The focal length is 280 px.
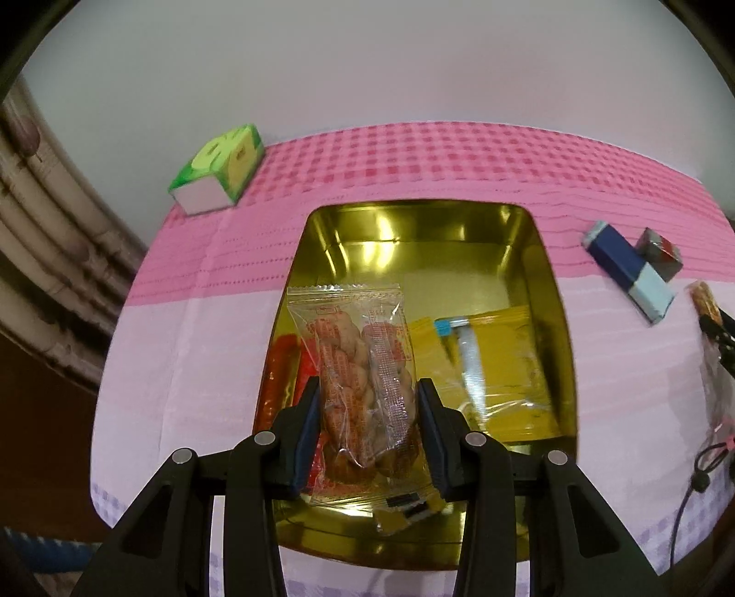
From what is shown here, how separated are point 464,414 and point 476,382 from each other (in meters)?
0.021

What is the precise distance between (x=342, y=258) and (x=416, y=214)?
0.075 meters

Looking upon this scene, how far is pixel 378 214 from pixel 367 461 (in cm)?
18.1

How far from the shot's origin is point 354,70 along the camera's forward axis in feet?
0.950

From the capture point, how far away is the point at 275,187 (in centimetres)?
32.3

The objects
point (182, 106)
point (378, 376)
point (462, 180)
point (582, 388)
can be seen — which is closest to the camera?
point (378, 376)

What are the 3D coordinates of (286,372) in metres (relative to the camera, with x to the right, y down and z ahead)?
(-0.053, 0.039, 0.174)

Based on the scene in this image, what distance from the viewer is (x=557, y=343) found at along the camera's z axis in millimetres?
146

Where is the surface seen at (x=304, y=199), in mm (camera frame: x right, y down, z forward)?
(-72, -127, 298)

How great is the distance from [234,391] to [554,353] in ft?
0.768

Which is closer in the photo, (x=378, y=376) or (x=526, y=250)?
(x=378, y=376)

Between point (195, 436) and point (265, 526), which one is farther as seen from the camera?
point (195, 436)

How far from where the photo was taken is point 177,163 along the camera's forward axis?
406mm

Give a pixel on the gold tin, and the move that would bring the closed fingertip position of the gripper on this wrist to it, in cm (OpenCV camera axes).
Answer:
(547, 294), offset (12.0, -4.6, 3.1)

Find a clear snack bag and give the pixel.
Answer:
(359,363)

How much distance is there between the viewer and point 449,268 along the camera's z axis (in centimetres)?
22.3

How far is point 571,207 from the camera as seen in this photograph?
23.9cm

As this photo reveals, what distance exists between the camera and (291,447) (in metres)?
0.073

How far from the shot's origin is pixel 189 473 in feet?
0.183
